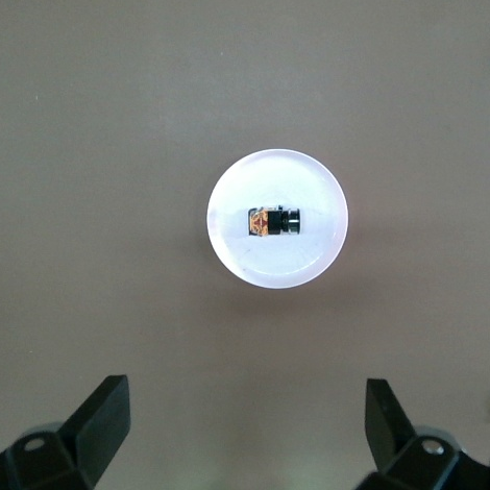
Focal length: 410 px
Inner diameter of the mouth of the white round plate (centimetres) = 17
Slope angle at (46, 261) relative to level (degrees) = 0
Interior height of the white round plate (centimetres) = 1
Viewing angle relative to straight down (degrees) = 12
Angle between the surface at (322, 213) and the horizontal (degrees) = 6
